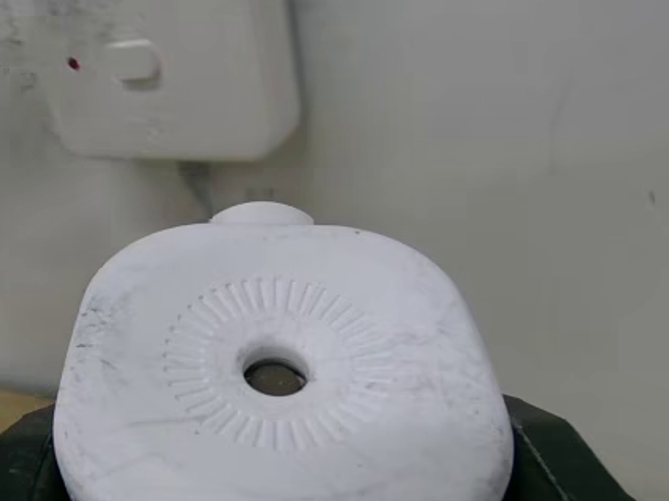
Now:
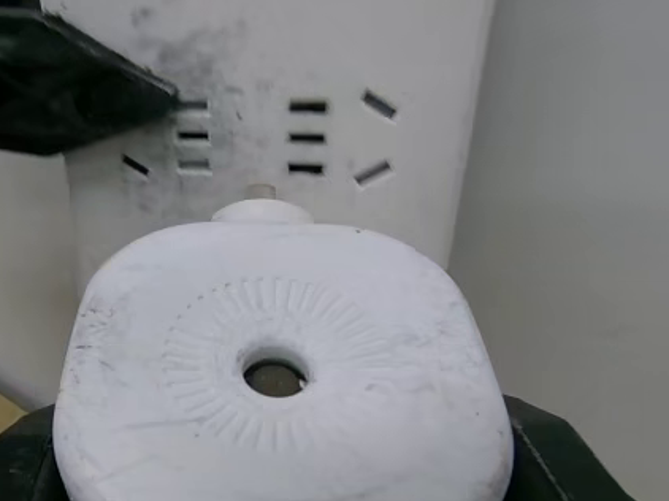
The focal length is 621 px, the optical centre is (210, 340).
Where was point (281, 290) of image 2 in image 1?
moved
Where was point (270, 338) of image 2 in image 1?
moved
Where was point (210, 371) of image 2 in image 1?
moved
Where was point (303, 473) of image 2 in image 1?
moved
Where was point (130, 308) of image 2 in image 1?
moved
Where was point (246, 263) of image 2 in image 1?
moved
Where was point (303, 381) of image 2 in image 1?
moved
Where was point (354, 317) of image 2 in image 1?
moved
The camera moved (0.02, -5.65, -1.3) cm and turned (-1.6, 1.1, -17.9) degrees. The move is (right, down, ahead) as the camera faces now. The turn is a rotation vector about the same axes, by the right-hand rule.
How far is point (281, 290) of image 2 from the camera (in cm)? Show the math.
Same point in image 1: it moved, so can't triangulate
Depth by eye ≈ 8.6 cm
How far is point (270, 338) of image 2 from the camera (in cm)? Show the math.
Same point in image 1: it moved, so can't triangulate
Depth by eye ≈ 8.1 cm
